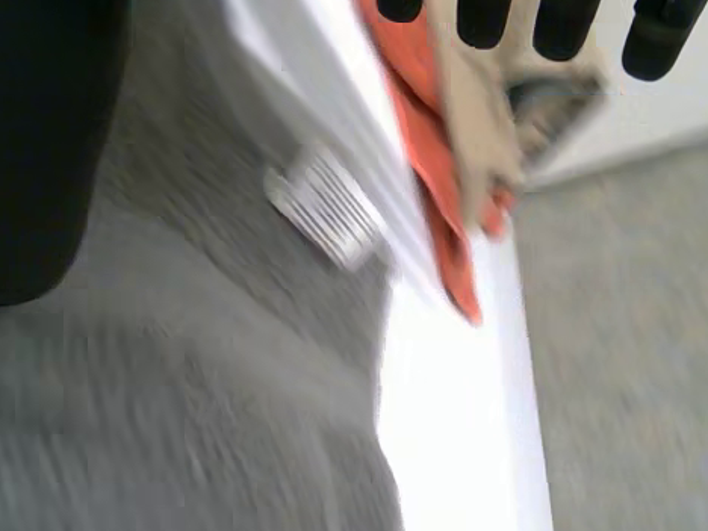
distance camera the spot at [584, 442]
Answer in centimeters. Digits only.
65.9
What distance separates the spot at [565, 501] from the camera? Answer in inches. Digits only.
25.0
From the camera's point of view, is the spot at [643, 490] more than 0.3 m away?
yep
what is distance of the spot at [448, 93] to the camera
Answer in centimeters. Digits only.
45.8
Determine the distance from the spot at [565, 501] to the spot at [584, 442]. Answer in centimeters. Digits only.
6.9
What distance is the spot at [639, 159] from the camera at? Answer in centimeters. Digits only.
84.0
